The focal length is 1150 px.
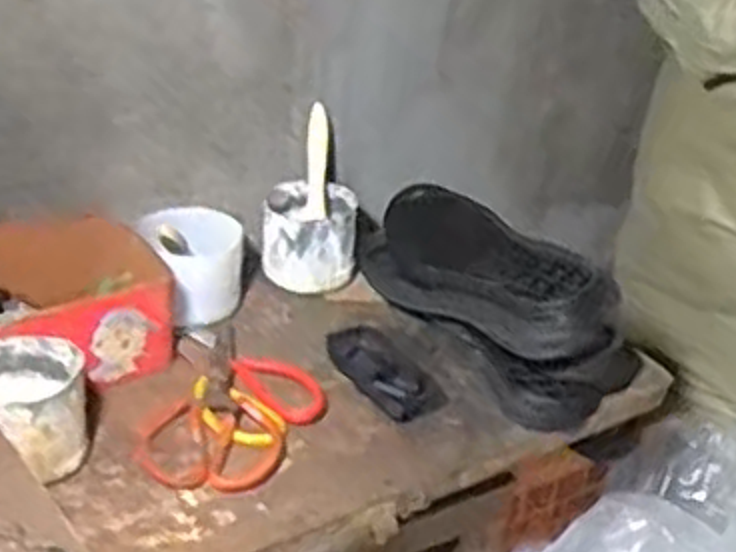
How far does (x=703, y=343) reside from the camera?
1250mm

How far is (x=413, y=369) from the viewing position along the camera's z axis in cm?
96.1

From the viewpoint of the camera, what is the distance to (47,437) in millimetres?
808

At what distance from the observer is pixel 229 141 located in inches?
41.45

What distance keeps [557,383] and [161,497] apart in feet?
1.102

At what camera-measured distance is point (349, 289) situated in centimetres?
109.5

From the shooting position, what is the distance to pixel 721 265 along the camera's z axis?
3.744ft

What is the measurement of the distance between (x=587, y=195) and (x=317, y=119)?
39.7cm

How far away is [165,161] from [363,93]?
20.6 cm

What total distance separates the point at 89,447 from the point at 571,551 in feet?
1.512

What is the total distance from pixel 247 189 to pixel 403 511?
36.9 cm

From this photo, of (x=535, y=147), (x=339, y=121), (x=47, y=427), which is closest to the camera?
(x=47, y=427)

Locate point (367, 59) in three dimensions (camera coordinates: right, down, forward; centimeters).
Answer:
(-0.1, -20.0, 108.7)

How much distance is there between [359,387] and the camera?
0.948 m

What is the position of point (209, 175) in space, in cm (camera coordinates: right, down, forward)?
(-14.5, -9.2, 106.5)

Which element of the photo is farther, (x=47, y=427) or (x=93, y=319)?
(x=93, y=319)

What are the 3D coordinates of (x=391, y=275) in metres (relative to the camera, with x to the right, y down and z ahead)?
(0.022, 0.000, 1.114)

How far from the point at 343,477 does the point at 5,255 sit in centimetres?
35.9

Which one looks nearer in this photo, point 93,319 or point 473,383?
point 93,319

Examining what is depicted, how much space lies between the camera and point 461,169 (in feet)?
4.032

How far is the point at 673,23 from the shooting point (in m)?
1.081

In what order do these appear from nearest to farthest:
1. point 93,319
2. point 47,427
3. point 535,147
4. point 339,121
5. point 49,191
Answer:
point 47,427 < point 93,319 < point 49,191 < point 339,121 < point 535,147

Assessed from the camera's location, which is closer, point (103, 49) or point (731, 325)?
point (103, 49)
